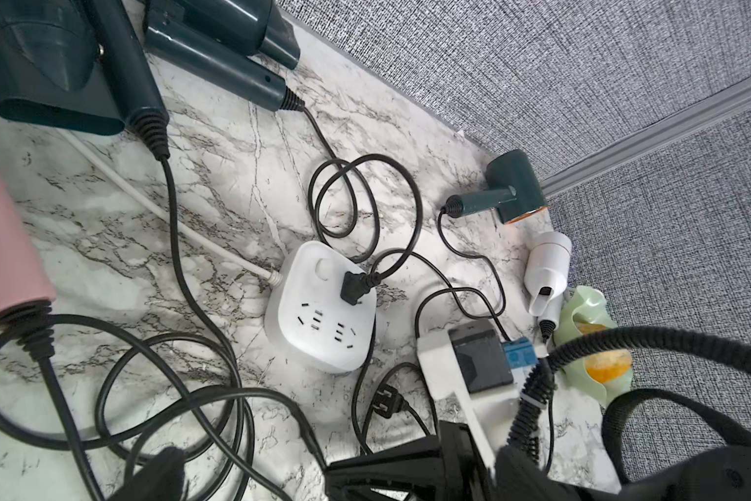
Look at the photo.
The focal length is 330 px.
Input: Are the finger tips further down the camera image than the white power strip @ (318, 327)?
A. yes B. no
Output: A
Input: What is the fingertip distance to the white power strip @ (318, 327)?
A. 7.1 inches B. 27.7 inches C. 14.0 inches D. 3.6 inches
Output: A
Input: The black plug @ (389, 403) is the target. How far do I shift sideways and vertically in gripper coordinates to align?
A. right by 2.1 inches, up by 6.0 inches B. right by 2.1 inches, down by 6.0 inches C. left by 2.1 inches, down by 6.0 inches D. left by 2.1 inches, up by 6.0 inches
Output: B
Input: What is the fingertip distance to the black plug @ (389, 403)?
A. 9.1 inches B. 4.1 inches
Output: A
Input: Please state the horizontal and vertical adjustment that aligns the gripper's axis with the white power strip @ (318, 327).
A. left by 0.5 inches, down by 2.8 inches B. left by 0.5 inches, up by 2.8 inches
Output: A
